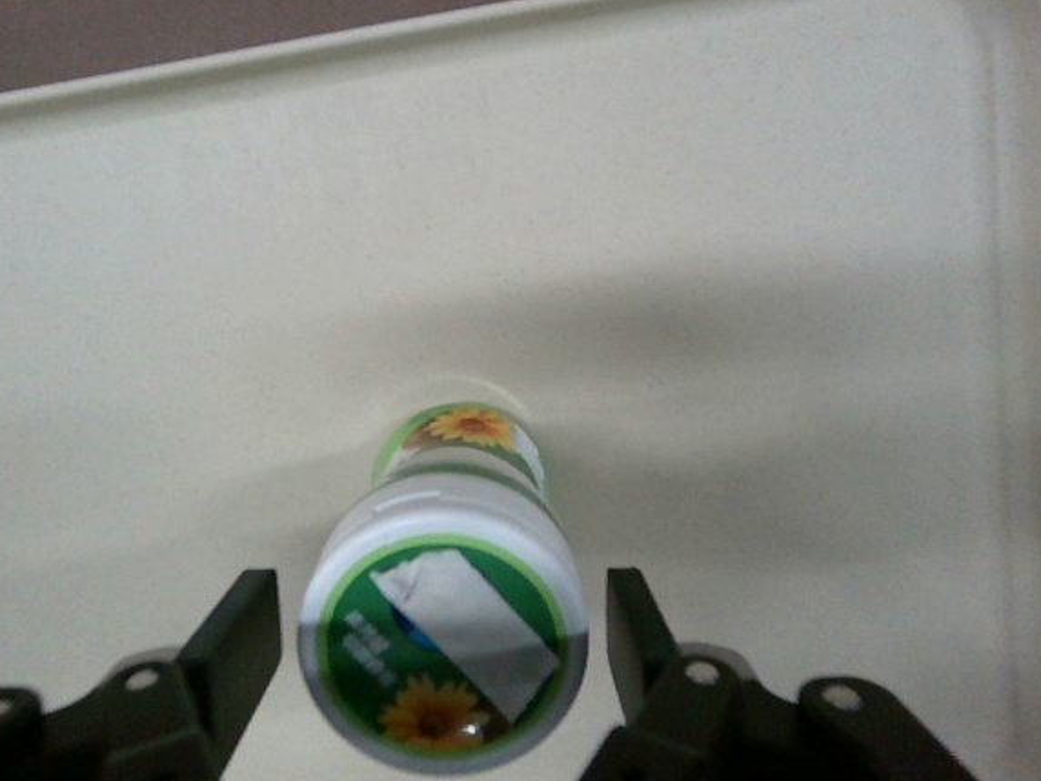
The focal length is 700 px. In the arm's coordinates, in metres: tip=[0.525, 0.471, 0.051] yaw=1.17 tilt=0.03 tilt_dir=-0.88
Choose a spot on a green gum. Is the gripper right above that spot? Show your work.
Green gum: at (444, 645)
Spot straight below the gripper: (444, 586)
Gap right in the image ~ 0.002 m
Gap up in the image ~ 0.003 m
Image right, in the arm's axes = (cos(yaw), sin(yaw)) = (cos(1.17), sin(1.17)) = (0.390, 0.921)
Image up, in the arm's axes = (-sin(yaw), cos(yaw)) = (-0.921, 0.390)
Move = gap right * image right + gap up * image up = 0.002 * (0.390, 0.921) + 0.003 * (-0.921, 0.390) = (-0.002, 0.003) m
New position = tip + move = (0.525, 0.471) + (-0.002, 0.003) = (0.523, 0.474) m
Distance to move = sqrt((-0.002)**2 + 0.003**2) = 0.004 m
Lined up (within 0.02 m)? 0.004 < 0.02, so yes
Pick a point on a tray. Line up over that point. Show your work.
Tray: at (717, 181)
Spot straight below the gripper: (444, 586)
Gap right in the image ~ 0.074 m
Gap up in the image ~ 0.090 m
Image right, in the arm's axes = (cos(yaw), sin(yaw)) = (cos(1.17), sin(1.17)) = (0.390, 0.921)
Image up, in the arm's axes = (-sin(yaw), cos(yaw)) = (-0.921, 0.390)
Move = gap right * image right + gap up * image up = 0.074 * (0.390, 0.921) + 0.090 * (-0.921, 0.390) = (-0.054, 0.103) m
New position = tip + move = (0.525, 0.471) + (-0.054, 0.103) = (0.471, 0.574) m
Distance to move = sqrt((-0.054)**2 + 0.103**2) = 0.116 m
Lined up already (within 0.02 m)? 0.116 >= 0.02, so no
